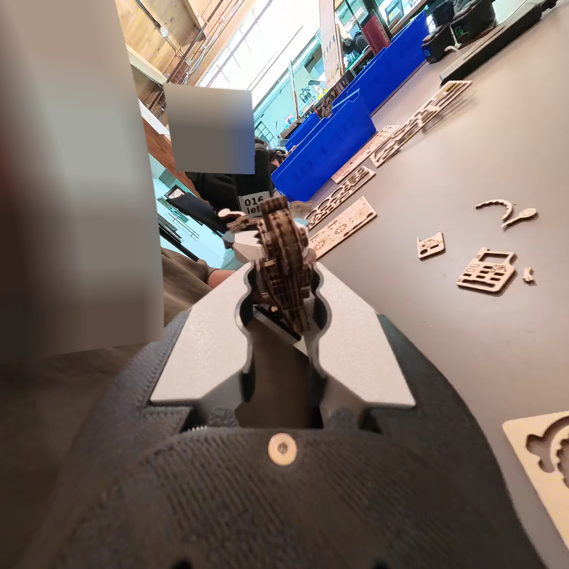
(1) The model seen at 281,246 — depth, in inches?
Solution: about 4.7 in
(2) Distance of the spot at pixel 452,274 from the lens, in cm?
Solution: about 19.3 cm
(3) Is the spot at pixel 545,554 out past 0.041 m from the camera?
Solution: yep
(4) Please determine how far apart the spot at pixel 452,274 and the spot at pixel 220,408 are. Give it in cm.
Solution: about 20.4 cm
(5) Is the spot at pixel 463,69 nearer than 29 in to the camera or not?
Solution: yep
